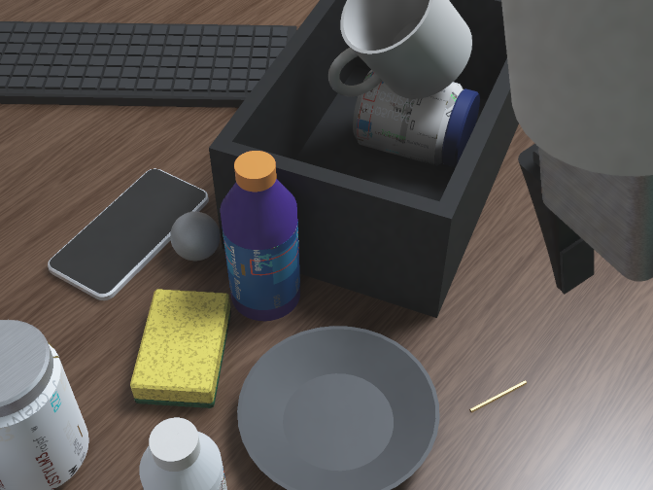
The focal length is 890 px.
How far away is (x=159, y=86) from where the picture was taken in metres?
0.921

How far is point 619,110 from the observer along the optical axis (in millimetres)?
225

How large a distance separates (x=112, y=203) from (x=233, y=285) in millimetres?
170

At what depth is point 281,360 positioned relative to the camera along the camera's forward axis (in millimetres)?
695

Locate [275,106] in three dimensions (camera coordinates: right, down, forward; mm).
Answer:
(-44, -120, 777)

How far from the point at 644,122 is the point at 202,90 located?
0.734 m

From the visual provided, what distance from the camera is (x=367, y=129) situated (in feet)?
2.724

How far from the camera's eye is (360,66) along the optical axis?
0.962 m

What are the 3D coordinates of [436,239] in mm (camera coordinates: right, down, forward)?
(83, -4, 675)

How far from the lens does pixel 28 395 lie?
56.1 cm

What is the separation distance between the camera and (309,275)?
772mm

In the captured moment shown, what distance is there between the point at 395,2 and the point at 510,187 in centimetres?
20.3

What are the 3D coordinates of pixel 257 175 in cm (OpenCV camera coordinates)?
(-5.0, -5.0, 64.2)

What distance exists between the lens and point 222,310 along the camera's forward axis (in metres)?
0.717

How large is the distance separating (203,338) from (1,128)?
1.190 feet

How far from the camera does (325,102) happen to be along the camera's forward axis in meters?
0.903

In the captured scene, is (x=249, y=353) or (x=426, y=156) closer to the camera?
(x=249, y=353)

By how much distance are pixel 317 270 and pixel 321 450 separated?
6.55 inches

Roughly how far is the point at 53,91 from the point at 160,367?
1.241 feet
